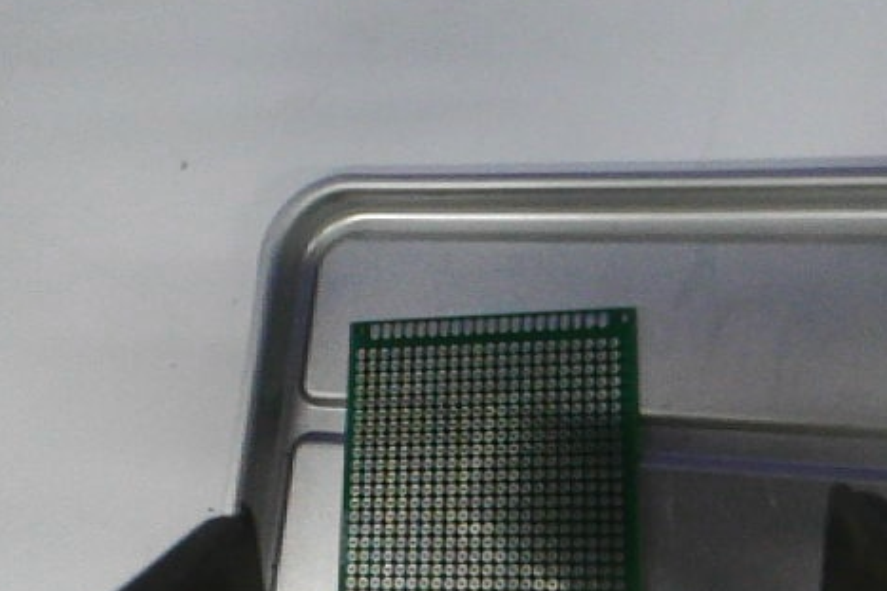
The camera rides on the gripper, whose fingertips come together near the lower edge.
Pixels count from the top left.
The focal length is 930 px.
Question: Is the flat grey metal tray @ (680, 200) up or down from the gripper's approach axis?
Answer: up

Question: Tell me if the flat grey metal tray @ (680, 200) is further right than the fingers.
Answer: yep

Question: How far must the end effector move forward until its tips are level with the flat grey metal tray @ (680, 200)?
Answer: 87 mm

